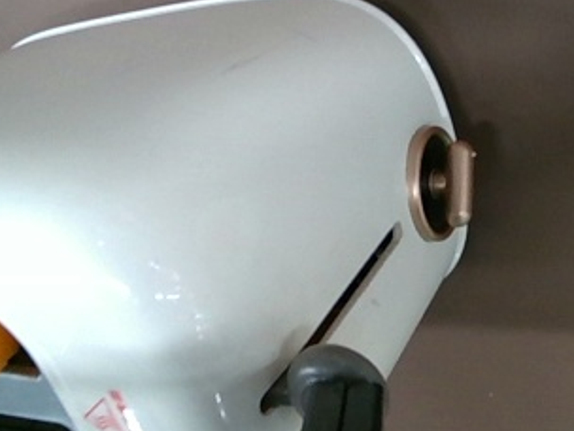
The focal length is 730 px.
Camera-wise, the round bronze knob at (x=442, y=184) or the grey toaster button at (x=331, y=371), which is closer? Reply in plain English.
In the comparison between the round bronze knob at (x=442, y=184) and the grey toaster button at (x=331, y=371), the closer to the camera is the grey toaster button.
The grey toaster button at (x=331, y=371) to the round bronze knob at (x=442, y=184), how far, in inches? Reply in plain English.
The direct distance between the grey toaster button at (x=331, y=371) and the round bronze knob at (x=442, y=184) works out to 4.2 in.
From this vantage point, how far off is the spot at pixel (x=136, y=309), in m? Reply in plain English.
Looking through the camera, the spot at pixel (x=136, y=309) is about 0.161 m away.
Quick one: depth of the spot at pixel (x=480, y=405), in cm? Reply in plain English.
The camera sees the spot at pixel (x=480, y=405) at a depth of 35.1 cm.
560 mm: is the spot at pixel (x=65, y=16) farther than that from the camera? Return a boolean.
False
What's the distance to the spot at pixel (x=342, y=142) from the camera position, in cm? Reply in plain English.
The spot at pixel (x=342, y=142) has a depth from the camera of 20.9 cm.
